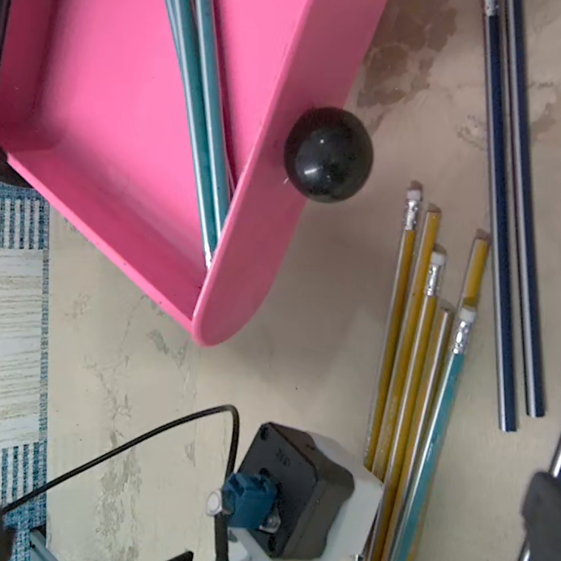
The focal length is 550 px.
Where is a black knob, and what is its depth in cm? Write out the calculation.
Location: (328, 154)
Edge pixels: (284, 155), (372, 155)
Apparent span = 372 - 284 = 88 px
Actual span ≈ 3.0 cm
Distance = focal length · actual span / apparent span = 550 · 3.0 / 88 = 18.8 cm
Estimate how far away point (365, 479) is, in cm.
19.2
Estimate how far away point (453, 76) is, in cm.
26.8
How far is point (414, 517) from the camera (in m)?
0.27
